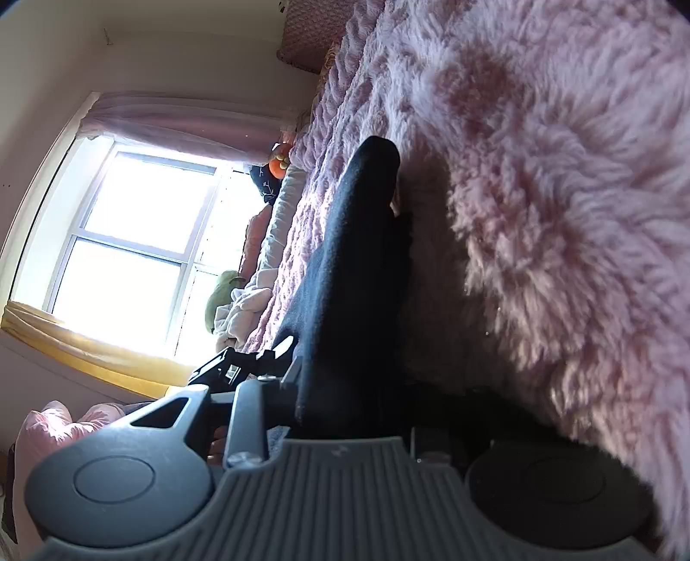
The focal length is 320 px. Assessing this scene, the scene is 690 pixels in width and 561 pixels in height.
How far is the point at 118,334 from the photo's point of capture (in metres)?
1.808

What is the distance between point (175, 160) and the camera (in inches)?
84.20

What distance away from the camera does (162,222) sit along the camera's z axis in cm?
205.8

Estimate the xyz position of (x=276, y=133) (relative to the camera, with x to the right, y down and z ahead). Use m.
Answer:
(-0.360, -0.836, 1.592)

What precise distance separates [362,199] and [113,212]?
8.580 ft

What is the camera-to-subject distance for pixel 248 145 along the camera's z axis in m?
1.566

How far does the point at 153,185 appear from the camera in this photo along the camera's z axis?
6.845ft

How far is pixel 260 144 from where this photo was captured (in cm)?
158.1

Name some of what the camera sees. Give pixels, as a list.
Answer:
- pants (357,258)
- blanket (560,172)
- green plush toy (224,297)
- bright window (129,241)

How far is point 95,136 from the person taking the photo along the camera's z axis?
1390mm

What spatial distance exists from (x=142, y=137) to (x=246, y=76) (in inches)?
29.82

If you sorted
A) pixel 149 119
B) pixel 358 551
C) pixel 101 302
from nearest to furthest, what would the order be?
pixel 358 551 → pixel 149 119 → pixel 101 302

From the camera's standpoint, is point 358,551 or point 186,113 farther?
point 186,113

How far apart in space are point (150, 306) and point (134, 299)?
13.5 cm

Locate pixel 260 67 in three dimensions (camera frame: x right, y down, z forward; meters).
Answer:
(-0.550, -1.467, 1.734)

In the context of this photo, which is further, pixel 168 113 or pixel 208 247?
pixel 208 247

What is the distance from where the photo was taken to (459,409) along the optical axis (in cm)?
7.5

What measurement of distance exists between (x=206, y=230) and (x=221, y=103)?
2.915ft
